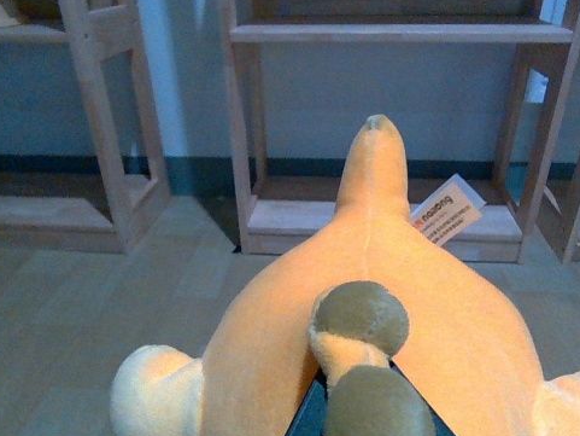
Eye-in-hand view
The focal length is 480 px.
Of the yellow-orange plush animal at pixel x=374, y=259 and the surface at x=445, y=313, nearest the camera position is the surface at x=445, y=313.
